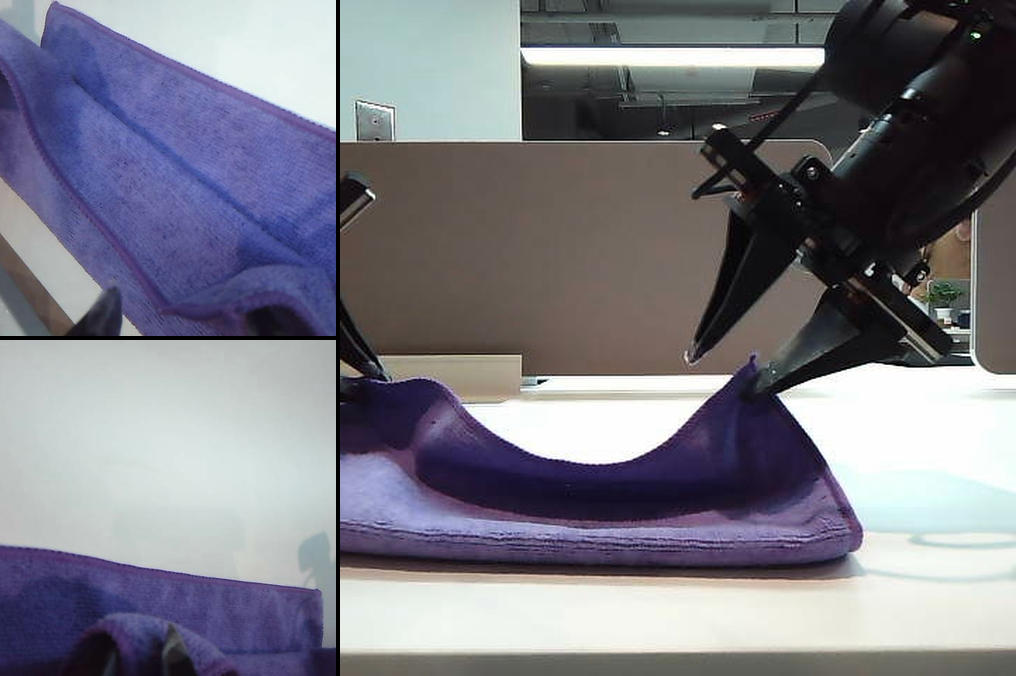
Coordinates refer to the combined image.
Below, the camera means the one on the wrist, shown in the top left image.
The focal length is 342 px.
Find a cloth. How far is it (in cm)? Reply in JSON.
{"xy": [220, 201], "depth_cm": 16.6}
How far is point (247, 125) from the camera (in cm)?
16.7
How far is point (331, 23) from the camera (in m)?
0.15
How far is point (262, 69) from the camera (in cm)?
16.5
